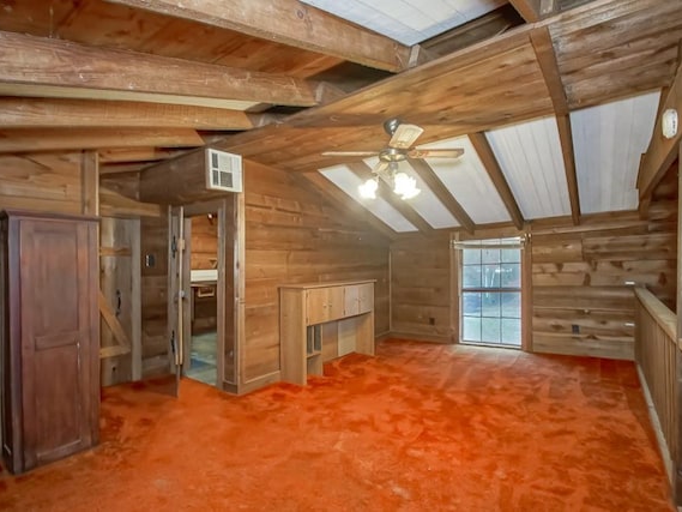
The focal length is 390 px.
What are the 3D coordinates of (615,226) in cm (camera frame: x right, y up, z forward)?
(359, 39, 512)

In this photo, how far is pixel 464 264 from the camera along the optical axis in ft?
20.8

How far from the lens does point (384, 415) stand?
135 inches

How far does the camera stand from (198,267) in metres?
7.15

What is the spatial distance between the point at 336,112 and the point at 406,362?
351 centimetres

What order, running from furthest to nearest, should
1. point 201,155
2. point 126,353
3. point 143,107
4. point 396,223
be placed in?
point 396,223 > point 126,353 > point 201,155 > point 143,107

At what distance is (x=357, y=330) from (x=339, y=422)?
2.35m

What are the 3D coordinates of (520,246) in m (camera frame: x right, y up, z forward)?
(2.65, 0.14, 5.78)

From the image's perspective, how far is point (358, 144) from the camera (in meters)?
3.59

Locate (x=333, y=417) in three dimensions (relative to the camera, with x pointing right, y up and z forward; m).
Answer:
(-0.06, -1.40, 3.39)

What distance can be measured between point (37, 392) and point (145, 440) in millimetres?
828

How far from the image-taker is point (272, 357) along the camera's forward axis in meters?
4.37

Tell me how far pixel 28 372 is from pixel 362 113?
2.87 metres

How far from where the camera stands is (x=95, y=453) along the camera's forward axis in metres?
2.82

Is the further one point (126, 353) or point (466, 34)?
point (126, 353)

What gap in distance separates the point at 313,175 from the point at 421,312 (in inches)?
123

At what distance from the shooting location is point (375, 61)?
208 centimetres

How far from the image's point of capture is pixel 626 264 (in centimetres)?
510

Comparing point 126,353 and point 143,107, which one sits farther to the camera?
point 126,353

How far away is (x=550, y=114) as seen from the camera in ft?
9.54

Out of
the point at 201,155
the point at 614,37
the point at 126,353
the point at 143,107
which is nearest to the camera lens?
the point at 614,37

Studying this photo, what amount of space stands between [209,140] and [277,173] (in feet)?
3.14

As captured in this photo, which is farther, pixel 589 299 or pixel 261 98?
pixel 589 299
